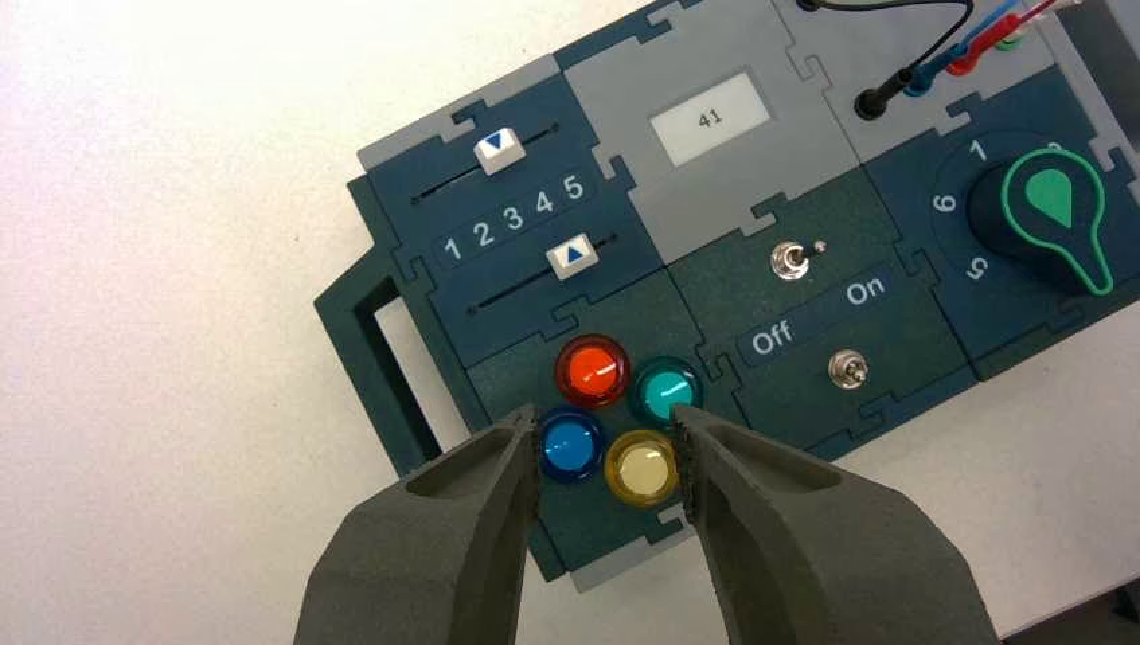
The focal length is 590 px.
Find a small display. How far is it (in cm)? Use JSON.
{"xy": [710, 121], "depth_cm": 26.2}
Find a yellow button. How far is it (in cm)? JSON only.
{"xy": [641, 469], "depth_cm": 24.7}
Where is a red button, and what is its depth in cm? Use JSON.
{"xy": [593, 372], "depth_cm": 24.8}
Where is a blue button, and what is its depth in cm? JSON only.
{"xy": [570, 449], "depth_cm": 24.7}
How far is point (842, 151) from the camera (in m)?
0.260
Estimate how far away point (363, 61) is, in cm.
31.8
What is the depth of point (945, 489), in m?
0.334
